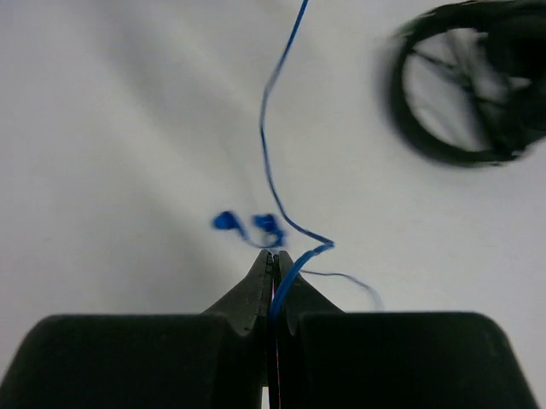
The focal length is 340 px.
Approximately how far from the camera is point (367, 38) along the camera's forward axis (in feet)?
1.185

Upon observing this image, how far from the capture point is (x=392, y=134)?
0.333 metres

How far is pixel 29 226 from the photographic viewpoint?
26.7 centimetres

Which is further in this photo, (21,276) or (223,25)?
(223,25)

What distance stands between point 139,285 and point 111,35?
9.52 inches

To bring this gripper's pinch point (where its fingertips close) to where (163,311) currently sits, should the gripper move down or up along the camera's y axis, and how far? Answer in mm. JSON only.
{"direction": "down", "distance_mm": 59}

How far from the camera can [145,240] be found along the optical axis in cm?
27.5

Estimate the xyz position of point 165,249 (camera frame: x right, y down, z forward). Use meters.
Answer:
(-0.092, 0.035, 0.275)

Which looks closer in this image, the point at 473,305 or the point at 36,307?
the point at 36,307

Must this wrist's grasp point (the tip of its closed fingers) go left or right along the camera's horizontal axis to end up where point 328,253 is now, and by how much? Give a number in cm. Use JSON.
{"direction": "right", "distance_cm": 4.7}

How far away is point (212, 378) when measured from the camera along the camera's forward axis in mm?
32

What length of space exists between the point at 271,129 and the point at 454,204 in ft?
0.621

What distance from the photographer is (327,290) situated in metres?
0.283

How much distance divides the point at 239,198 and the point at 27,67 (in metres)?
0.229

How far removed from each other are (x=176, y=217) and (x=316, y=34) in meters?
0.241

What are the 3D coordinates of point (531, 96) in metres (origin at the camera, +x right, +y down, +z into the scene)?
(0.220, -0.095, 0.286)

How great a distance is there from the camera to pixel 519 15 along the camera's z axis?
296 millimetres

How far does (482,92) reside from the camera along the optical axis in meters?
0.341

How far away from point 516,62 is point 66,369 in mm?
421

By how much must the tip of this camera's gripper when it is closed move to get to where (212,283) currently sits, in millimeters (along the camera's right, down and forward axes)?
(-51, 39, 124)

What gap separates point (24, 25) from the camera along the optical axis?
31.4cm

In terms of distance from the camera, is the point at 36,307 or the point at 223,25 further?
the point at 223,25

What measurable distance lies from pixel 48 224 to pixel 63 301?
6.4 centimetres

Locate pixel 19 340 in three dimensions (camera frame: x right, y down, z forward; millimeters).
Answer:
(-190, 98, 244)

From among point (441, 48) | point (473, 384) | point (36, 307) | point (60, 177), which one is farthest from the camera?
point (441, 48)

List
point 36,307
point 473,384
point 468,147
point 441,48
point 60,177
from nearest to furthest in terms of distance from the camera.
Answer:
point 473,384 → point 36,307 → point 60,177 → point 468,147 → point 441,48

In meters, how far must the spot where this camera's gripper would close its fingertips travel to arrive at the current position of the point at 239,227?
0.143
